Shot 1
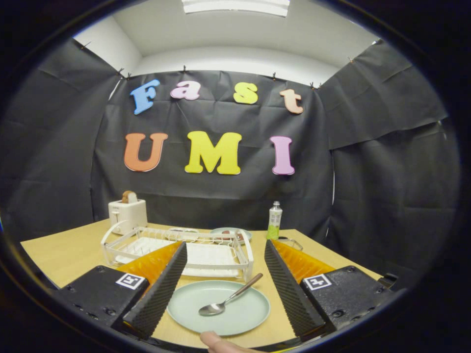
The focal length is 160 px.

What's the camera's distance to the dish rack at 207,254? Approx. 47.1 cm.
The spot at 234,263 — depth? Approx. 41.2 cm.
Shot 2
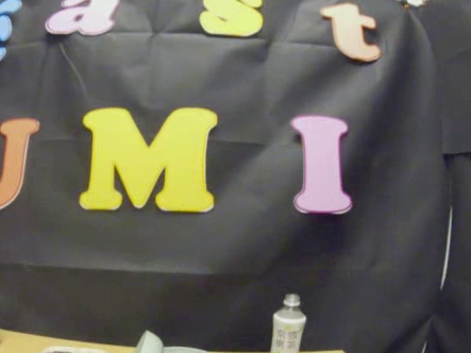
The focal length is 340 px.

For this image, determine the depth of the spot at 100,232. Approx. 83.0 cm.
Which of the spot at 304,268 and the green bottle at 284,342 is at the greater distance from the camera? The spot at 304,268.
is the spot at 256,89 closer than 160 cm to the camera Yes.
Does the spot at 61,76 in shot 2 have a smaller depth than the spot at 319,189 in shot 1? Yes.
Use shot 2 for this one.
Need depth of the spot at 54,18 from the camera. Approx. 90.0 cm.
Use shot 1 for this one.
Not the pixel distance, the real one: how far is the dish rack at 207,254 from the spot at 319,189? Approx. 94.5 cm.
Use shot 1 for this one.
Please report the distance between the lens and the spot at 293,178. Approx. 105.9 cm.
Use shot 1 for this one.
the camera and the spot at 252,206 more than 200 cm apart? No.
